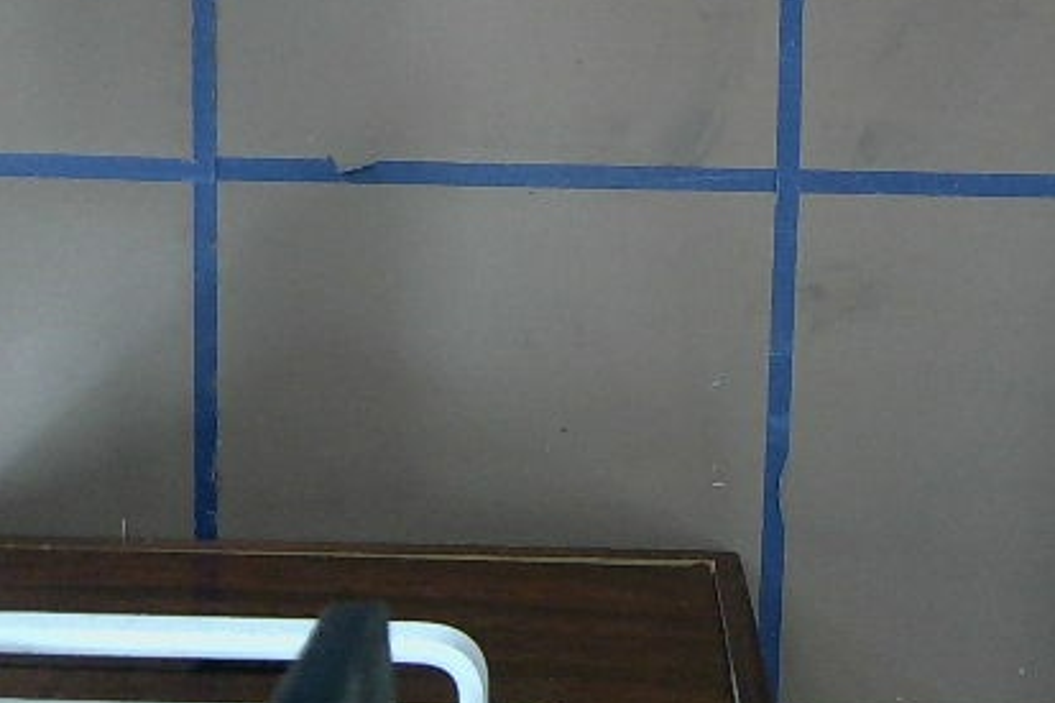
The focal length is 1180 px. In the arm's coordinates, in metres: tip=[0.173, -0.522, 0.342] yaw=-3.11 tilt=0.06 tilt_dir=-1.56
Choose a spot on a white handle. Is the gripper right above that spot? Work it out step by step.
White handle: at (126, 635)
Going straight down, the gripper lands at: (687, 298)
Gap right in the image ≈ -0.167 m
Gap up in the image ≈ -0.074 m
Image right, in the arm's axes = (cos(yaw), sin(yaw)) = (cos(-3.11), sin(-3.11)) = (-1.000, -0.032)
Image up, in the arm's axes = (-sin(yaw), cos(yaw)) = (0.032, -1.000)
Move = gap right × image right + gap up × image up = -0.167 × (-1.000, -0.032) + (-0.074) × (0.032, -1.000) = (0.165, 0.079) m
New position = tip + move = (0.173, -0.522) + (0.165, 0.079) = (0.338, -0.443) m
Distance to move = √(0.165² + 0.079²) = 0.183 m
Lined up (within 0.02 m)? 0.183 ≥ 0.02, so no
